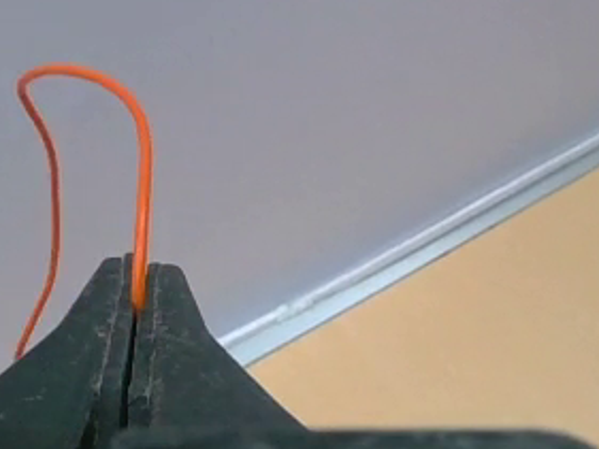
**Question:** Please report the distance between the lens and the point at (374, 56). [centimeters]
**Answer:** 58.1 centimeters

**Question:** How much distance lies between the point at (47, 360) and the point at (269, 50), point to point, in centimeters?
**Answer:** 45.0 centimeters

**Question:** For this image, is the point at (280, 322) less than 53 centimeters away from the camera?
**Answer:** No

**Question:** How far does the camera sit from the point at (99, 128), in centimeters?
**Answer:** 49.5 centimeters

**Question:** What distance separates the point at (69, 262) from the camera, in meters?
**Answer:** 0.558 meters

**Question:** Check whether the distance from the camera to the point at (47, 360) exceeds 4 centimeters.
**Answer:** Yes

